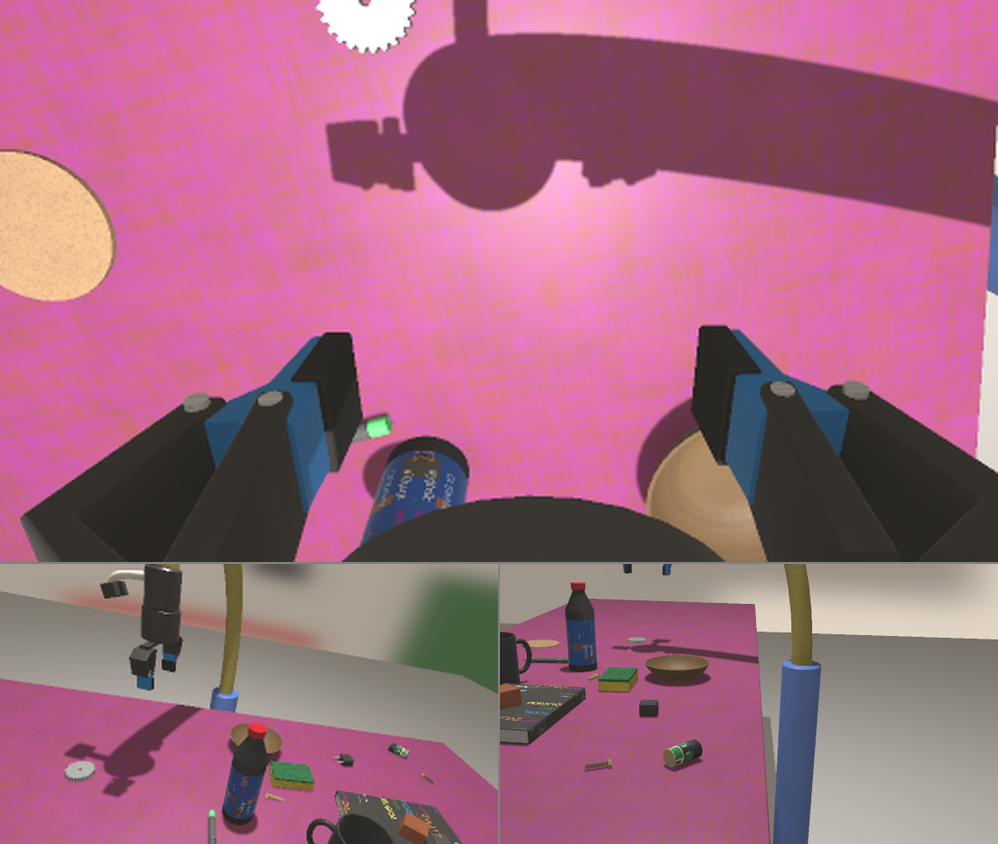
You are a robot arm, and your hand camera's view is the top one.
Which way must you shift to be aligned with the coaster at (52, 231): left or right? left
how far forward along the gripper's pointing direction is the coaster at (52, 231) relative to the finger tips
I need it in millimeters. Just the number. 192
